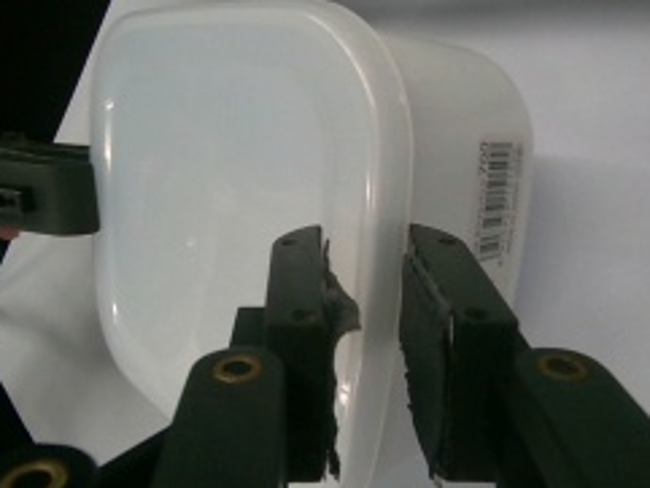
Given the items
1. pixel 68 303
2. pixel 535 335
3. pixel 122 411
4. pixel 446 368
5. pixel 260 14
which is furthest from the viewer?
pixel 68 303

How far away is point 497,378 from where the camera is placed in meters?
0.074

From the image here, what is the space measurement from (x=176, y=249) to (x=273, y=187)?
46 millimetres

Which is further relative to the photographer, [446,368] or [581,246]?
[581,246]

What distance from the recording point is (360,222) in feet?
0.322

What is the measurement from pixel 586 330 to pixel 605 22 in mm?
92

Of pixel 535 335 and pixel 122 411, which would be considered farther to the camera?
pixel 122 411

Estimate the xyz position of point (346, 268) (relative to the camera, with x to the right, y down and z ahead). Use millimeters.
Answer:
(4, 4, 101)

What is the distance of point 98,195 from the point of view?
0.194 m

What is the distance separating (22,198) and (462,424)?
6.09 inches

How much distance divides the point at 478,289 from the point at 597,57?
125 mm

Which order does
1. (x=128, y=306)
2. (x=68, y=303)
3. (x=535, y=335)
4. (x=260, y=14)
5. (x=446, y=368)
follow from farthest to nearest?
(x=68, y=303)
(x=128, y=306)
(x=535, y=335)
(x=260, y=14)
(x=446, y=368)

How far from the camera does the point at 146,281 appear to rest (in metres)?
0.181

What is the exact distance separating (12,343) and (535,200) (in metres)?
0.395

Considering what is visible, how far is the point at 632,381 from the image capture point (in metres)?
0.141

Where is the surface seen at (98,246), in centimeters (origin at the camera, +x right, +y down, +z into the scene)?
(-7.7, 0.1, 19.7)

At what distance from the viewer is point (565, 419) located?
60mm

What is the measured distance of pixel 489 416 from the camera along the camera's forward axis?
7.5 cm

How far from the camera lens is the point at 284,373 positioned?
70 millimetres

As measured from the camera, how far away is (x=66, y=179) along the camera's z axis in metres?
0.178

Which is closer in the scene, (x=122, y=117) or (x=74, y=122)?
(x=122, y=117)

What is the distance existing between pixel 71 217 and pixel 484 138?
0.127 meters

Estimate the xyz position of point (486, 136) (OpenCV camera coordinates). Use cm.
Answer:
(3.7, -2.5, 13.4)
